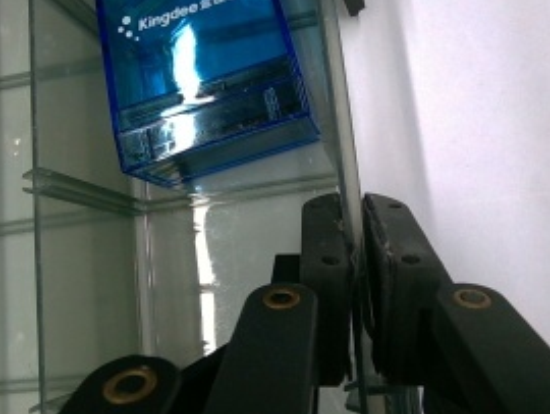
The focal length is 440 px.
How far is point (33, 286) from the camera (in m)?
0.135
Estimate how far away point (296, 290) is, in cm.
7.2
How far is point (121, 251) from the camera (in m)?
0.122
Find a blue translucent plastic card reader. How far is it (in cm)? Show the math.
Pixel: (208, 105)
Edges: (108, 90), (295, 63)
Size in pixels = √((295 - 108)² + (90 - 63)²) = 189 px
Real size ≈ 4.8 cm
Distance = focal length × real size / size in pixels = 440 × 4.8 / 189 = 11.2 cm
